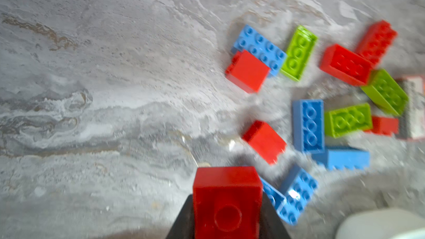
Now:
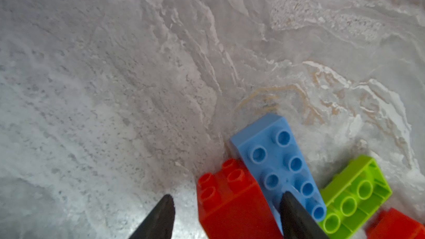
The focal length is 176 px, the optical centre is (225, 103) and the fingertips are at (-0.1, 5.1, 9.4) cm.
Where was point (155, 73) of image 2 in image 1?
[185, 35]
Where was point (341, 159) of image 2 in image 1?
[288, 36]
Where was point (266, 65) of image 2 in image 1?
[230, 8]
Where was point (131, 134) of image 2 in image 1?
[187, 65]
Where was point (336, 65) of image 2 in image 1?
out of view
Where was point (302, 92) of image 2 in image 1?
[253, 12]
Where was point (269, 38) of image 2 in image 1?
out of view
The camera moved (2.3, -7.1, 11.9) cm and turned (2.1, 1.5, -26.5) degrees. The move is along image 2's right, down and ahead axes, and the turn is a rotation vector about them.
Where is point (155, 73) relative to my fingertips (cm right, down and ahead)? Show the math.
Match in image 1: (185, 35)
Lens distortion: small, but non-square pixels can throw off triangulation
Depth ≈ 10.1 cm
Right of the camera = (x − centre x) × depth ÷ focal length = (155 − 225) × 10.1 ÷ 176 = -4.0 cm
Down from the camera = (y − centre y) × depth ÷ focal length = (73 − 103) × 10.1 ÷ 176 = -1.7 cm
From the fingertips = (right, down, depth) − fingertips = (-4.0, -1.7, 10.1) − (-0.1, 5.1, 9.4) = (-3.9, -6.8, 0.7) cm
Would closing now pinch that exact spot? no
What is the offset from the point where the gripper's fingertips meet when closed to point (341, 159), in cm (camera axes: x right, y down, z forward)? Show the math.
Match in image 1: (288, 36)
Lens distortion: small, but non-square pixels can throw off triangulation
Depth ≈ 13.1 cm
Right of the camera ≈ 8.7 cm
Down from the camera ≈ 3.9 cm
From the fingertips = (right, down, depth) − fingertips = (8.7, 3.9, 13.1) − (-0.1, 5.1, 9.4) = (8.8, -1.2, 3.7) cm
Would closing now pinch that exact spot? no
